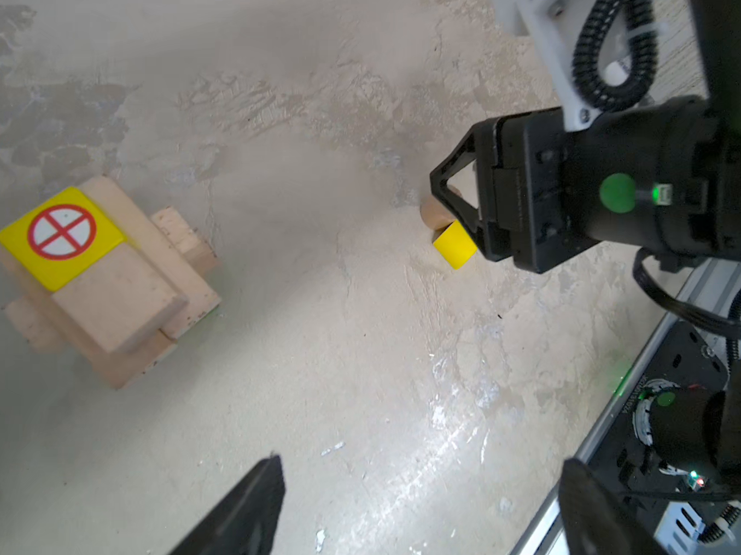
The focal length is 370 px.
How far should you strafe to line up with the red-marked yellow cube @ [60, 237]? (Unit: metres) 0.14 metres left
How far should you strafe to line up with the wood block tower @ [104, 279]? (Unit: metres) 0.12 metres left
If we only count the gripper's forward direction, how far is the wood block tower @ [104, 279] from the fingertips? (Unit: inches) 2 inches
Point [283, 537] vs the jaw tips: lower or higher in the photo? lower
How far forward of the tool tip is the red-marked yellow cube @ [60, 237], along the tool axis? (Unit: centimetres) 7 centimetres
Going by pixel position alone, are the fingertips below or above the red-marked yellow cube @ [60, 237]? below
